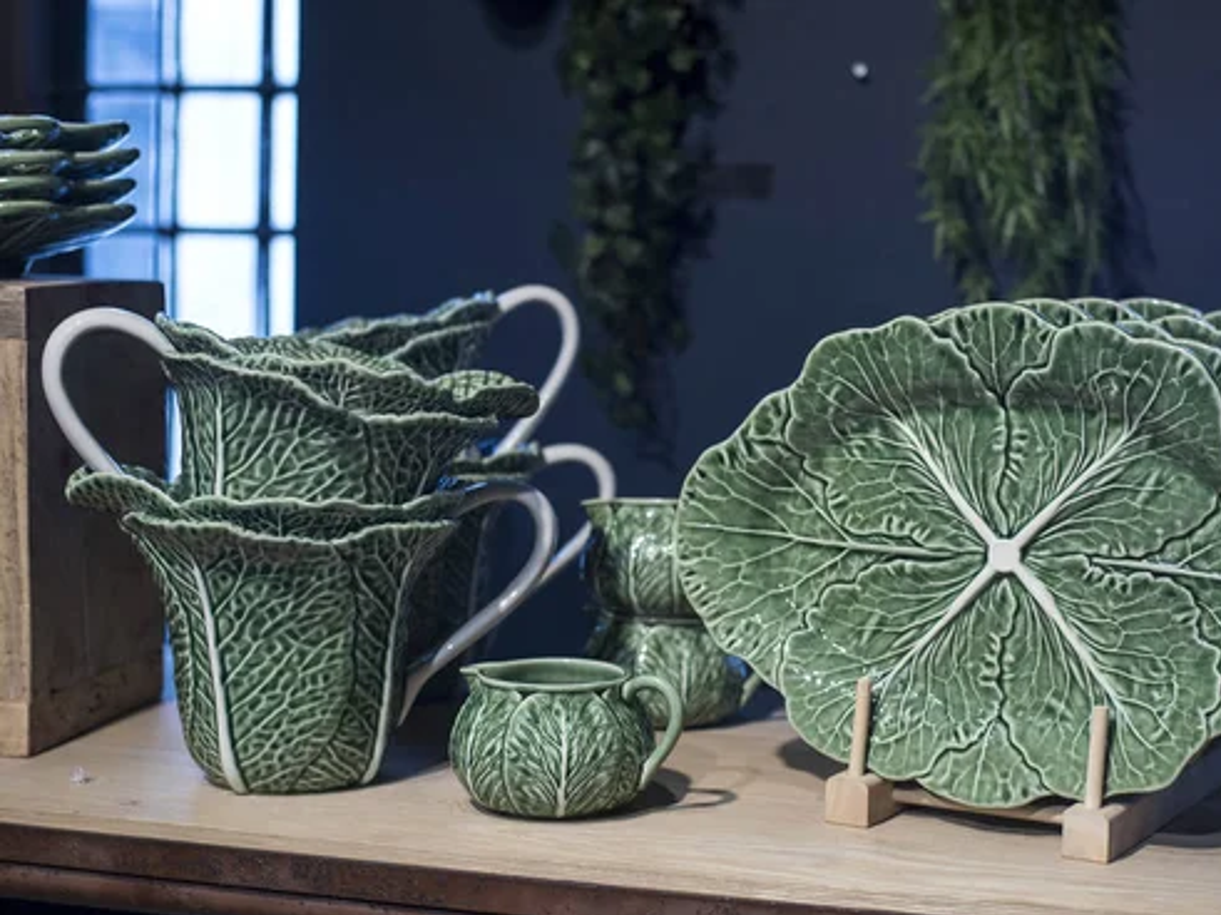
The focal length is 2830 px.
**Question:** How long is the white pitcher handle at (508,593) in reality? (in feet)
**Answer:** approximately 0.5 feet

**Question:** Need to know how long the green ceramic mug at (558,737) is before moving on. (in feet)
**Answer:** approximately 0.4 feet

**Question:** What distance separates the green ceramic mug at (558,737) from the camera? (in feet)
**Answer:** approximately 4.9 feet

